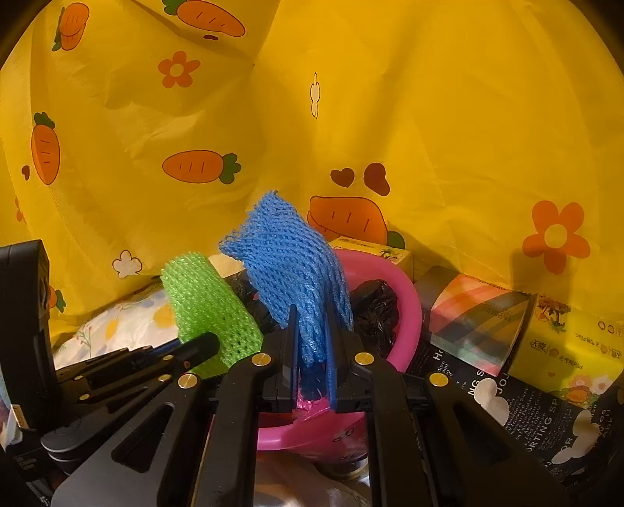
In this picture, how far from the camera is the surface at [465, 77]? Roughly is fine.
Roughly 14 cm.
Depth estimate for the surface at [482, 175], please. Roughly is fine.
Depth: 19 cm.
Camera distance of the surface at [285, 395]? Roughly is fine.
7 cm.
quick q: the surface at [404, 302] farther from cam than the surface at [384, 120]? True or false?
false
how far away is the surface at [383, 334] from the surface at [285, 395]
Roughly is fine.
It comes to 11 cm.
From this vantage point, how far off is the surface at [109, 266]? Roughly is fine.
That's 35 cm.
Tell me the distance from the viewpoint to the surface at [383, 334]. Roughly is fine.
I'd estimate 16 cm.
